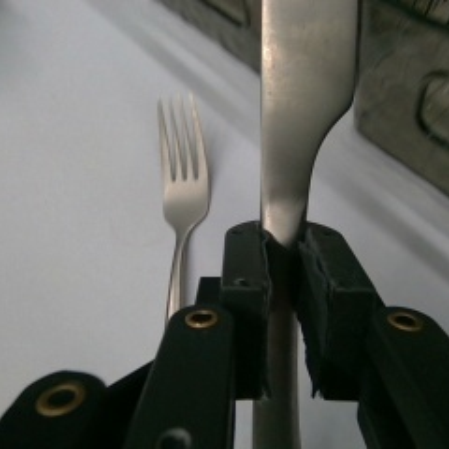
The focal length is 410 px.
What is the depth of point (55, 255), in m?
0.203
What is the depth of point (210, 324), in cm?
6.6
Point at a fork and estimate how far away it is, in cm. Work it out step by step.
Location: (182, 150)
Edge pixels: (164, 207), (209, 205)
Size in pixels = √((209 − 164)² + (207 − 205)²) = 45 px
Real size ≈ 2.3 cm
Distance = focal length × real size / size in pixels = 410 × 2.3 / 45 = 21.0 cm
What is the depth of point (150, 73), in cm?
23.7
